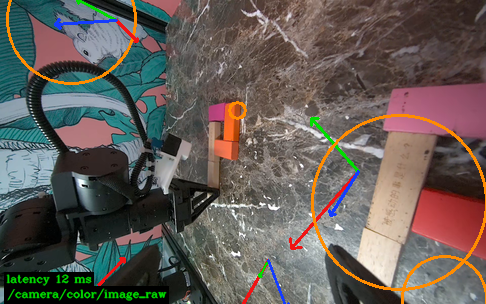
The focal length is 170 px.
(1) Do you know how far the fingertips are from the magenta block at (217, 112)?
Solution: 0.271 meters
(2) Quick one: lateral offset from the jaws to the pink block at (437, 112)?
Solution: right: 0.126 meters
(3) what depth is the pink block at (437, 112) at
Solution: 0.110 meters
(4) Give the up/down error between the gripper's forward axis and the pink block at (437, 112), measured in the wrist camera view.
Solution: up: 0.063 meters
